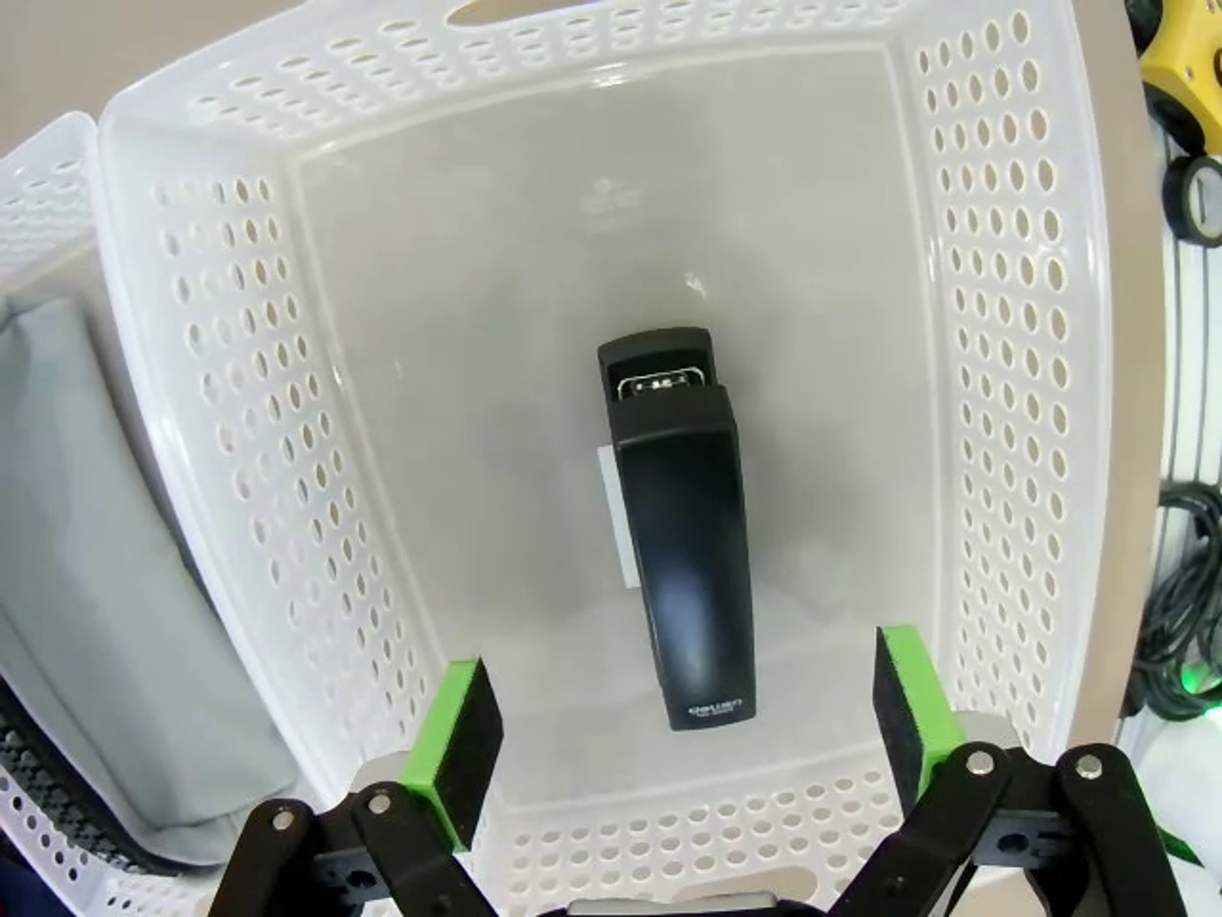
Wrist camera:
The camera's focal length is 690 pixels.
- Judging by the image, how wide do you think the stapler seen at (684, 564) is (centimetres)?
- 2.7 centimetres
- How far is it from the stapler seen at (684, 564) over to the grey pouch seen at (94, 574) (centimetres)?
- 18.8 centimetres
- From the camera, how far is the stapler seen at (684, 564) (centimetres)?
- 16.6 centimetres
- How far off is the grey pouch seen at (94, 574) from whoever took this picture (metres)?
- 0.181 metres
